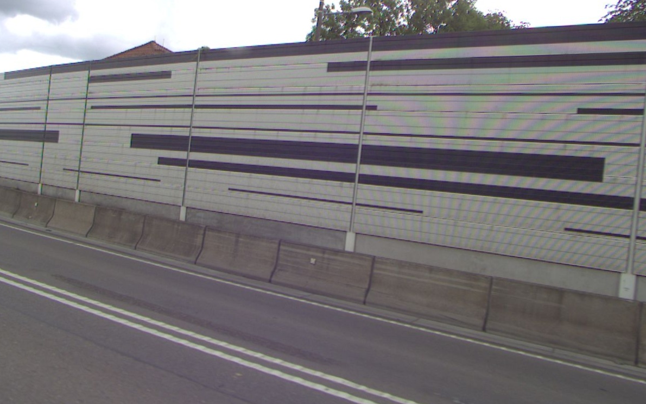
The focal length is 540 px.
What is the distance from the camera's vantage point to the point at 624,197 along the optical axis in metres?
9.19

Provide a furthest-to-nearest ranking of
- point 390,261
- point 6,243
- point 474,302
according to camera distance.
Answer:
point 6,243 > point 390,261 > point 474,302

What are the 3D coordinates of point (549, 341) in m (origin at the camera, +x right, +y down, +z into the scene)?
(3.32, 1.98, 8.16)

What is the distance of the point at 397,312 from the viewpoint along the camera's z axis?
9.18 metres

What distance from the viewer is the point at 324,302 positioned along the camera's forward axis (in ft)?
30.5

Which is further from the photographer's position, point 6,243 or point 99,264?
point 6,243

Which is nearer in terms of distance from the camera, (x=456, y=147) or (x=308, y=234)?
(x=456, y=147)

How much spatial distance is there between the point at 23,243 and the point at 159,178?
430 centimetres

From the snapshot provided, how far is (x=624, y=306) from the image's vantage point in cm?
797

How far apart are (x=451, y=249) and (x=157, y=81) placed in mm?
9303

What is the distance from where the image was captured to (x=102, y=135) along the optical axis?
52.7 ft

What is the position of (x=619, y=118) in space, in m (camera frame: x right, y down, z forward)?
(4.91, -1.34, 9.27)

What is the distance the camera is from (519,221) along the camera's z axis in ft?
32.6

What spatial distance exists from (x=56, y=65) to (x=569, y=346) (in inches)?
682

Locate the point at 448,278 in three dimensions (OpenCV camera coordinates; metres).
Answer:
(2.06, 1.21, 9.04)

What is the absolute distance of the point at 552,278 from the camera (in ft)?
31.8

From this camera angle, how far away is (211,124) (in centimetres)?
1358

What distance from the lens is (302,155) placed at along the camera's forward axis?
12088 millimetres

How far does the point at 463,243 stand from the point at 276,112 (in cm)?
514

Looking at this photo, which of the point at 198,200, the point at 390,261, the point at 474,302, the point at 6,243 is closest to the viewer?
the point at 474,302

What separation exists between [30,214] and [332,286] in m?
10.5

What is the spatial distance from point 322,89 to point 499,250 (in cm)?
496
